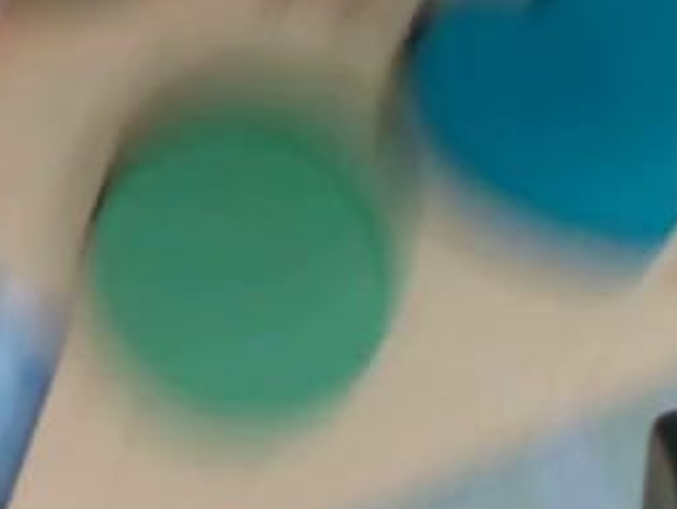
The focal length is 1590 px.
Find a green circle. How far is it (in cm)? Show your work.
Pixel: (240, 261)
Edge pixels: (242, 90), (242, 423)
Size in pixels = 423 − 90 = 333 px
True size ≈ 4.0 cm
Distance from the camera = focal length × true size ÷ size in pixels = 1590 × 4.0 ÷ 333 = 19.1 cm
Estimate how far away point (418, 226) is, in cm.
19.5
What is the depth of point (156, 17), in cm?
19.2
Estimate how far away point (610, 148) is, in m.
0.196
